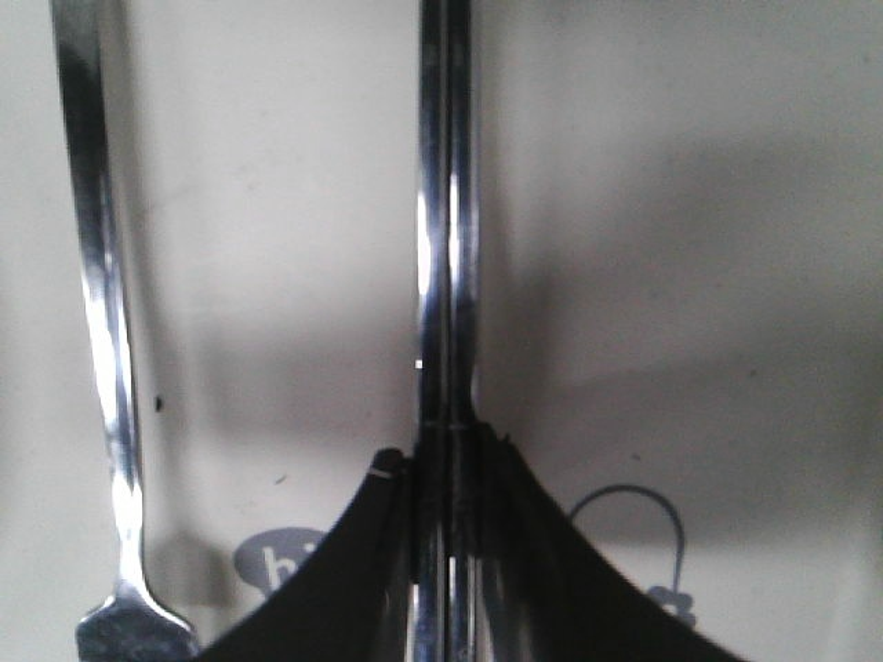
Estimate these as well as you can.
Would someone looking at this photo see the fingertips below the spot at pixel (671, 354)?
yes
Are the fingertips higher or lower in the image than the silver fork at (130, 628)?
higher
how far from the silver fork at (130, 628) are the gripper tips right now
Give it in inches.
about 2.6 inches
